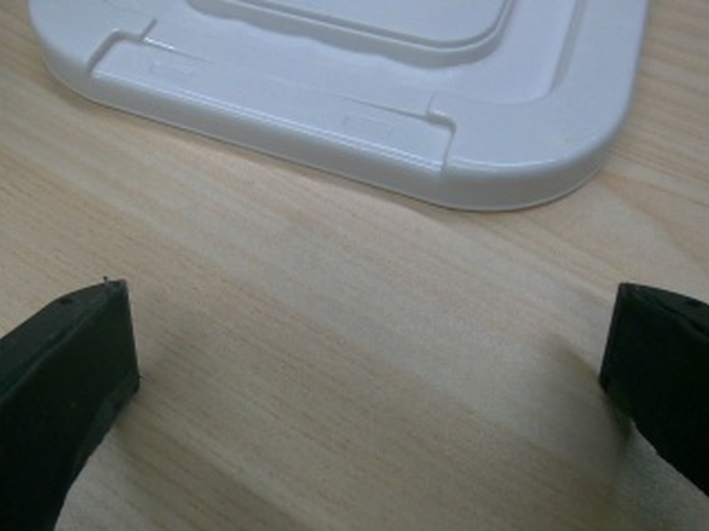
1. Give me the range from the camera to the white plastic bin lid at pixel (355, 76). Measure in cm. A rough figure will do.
13 centimeters
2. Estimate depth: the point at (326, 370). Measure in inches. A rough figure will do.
4 inches
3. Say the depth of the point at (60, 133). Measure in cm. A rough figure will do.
12 centimeters
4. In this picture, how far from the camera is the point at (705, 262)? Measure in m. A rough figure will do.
0.11 meters
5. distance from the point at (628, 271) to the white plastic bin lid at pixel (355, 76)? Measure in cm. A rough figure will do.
8 centimeters
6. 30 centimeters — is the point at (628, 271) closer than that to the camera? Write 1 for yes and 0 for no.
1
